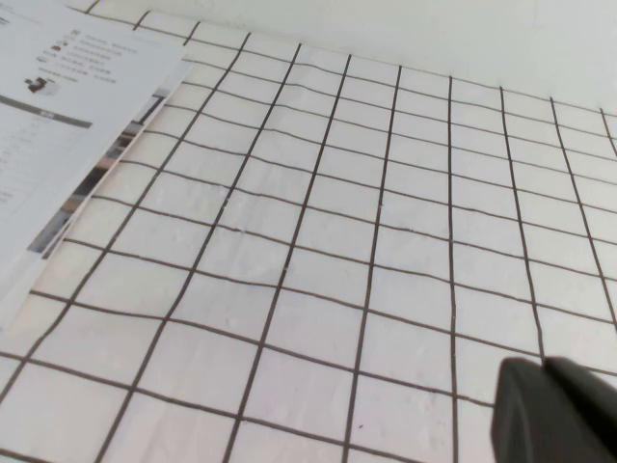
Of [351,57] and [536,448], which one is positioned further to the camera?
[351,57]

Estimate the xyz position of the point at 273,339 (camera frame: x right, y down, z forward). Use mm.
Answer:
(-17, 48, 294)

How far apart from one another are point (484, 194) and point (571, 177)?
3.46 inches

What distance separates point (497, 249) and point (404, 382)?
135 mm

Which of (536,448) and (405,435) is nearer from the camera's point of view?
(536,448)

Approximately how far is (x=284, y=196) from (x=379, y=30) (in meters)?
0.247

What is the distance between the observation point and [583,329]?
34.1 cm

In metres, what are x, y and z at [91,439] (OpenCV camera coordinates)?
(-0.088, 0.079, 0.240)

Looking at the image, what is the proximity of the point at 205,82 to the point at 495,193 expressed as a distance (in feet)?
0.792

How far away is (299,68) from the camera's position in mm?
518

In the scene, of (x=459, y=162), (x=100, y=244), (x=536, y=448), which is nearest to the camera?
(x=536, y=448)

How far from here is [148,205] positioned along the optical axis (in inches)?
13.80

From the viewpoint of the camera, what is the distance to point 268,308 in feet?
1.012

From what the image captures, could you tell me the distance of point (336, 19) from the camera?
0.543 m

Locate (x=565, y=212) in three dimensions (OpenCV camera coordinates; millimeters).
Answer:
(186, -23, 425)

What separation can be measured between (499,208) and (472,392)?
165 mm

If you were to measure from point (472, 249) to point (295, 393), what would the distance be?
16.5 centimetres

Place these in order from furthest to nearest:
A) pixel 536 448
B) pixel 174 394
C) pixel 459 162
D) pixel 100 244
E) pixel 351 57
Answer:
pixel 351 57, pixel 459 162, pixel 100 244, pixel 174 394, pixel 536 448

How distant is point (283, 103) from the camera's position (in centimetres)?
47.0

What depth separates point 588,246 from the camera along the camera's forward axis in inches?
15.74

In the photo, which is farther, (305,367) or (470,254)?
(470,254)

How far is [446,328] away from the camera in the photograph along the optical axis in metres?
0.322

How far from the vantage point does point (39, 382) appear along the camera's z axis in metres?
0.254
